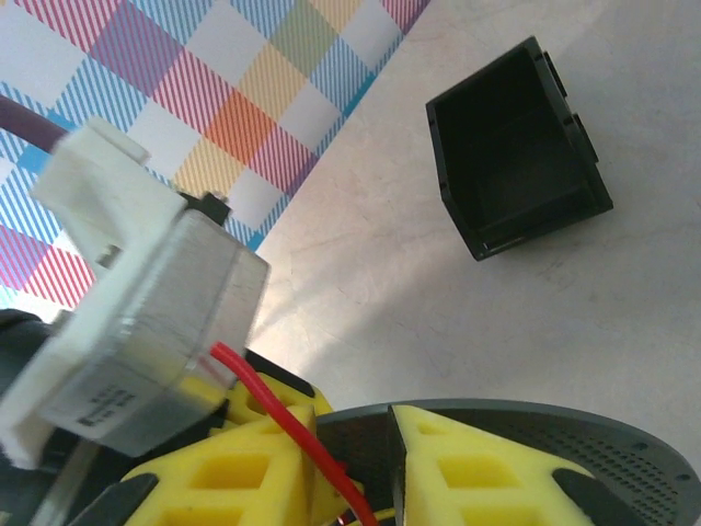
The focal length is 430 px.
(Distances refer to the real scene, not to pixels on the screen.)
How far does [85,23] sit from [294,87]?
29.5 centimetres

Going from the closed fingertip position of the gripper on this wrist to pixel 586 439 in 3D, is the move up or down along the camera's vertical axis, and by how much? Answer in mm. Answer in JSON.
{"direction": "down", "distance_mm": 18}

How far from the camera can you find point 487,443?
0.072 metres

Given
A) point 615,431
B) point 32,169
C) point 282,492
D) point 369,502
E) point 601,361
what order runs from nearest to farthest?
point 282,492, point 615,431, point 369,502, point 601,361, point 32,169

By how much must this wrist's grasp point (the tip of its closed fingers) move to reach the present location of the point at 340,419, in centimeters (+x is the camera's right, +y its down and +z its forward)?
(-0.3, 1.2, 3.8)

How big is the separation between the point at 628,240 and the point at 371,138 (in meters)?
0.394

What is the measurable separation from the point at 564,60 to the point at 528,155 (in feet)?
0.404

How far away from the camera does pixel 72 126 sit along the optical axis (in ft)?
1.910

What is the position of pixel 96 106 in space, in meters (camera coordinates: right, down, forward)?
(-0.341, -0.216, 0.585)

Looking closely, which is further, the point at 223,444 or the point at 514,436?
the point at 514,436

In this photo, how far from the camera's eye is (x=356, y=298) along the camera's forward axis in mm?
527

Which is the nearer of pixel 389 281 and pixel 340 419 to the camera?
pixel 340 419

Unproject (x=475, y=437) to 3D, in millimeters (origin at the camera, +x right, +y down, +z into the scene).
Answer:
(23, 30, 74)

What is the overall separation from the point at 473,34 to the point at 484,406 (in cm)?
60.3

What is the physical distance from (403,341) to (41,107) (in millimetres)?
550

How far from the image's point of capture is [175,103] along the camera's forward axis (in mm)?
630

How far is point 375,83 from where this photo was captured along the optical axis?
706 mm

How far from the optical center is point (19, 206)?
0.594m

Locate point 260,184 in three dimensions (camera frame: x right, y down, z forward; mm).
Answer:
(-149, -139, 750)

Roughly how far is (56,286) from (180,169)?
0.871 ft

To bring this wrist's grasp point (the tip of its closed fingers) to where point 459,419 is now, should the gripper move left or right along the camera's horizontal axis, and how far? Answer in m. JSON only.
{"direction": "right", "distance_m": 0.033}

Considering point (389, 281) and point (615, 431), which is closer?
point (615, 431)

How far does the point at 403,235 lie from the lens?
0.519 meters

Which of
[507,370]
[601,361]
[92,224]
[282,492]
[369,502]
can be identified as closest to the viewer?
[282,492]

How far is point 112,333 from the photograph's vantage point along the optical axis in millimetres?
75

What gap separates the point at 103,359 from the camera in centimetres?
7.6

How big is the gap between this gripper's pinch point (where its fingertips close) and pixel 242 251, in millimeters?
46
